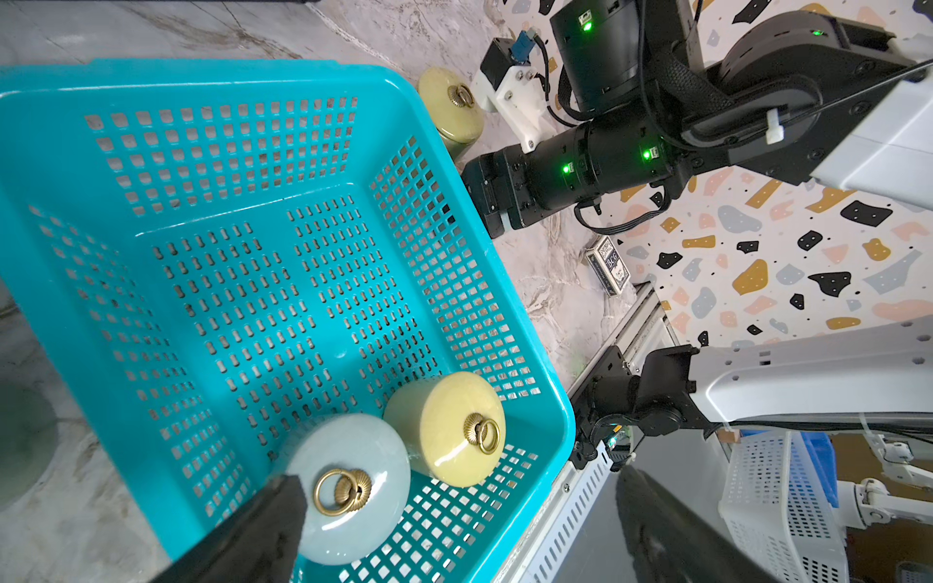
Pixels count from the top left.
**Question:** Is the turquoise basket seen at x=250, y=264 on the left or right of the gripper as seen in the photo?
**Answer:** Left.

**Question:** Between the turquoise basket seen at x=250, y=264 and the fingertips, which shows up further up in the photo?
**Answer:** The turquoise basket seen at x=250, y=264.

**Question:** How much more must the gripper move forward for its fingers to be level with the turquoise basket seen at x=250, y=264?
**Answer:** 19.4 cm.

